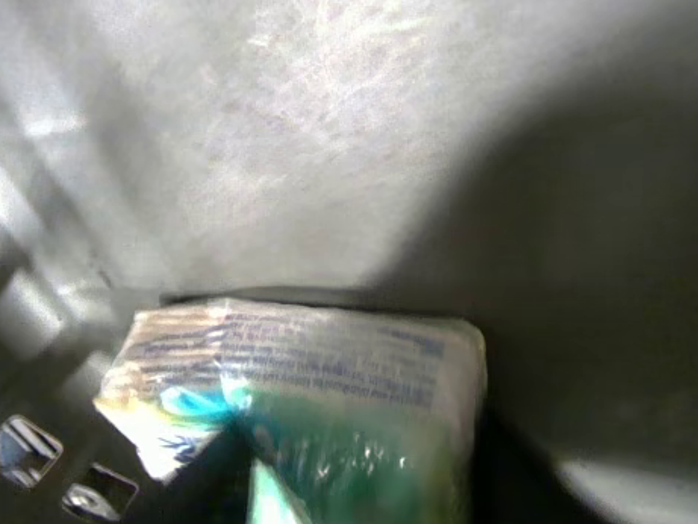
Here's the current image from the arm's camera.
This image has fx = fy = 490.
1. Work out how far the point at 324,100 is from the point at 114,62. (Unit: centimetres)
about 3.4 centimetres
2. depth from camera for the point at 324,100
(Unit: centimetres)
about 6.5 centimetres
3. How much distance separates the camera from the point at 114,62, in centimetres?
about 7.3 centimetres
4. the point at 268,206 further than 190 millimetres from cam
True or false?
false
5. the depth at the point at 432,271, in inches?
about 3.0 inches
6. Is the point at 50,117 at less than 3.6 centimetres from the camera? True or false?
false
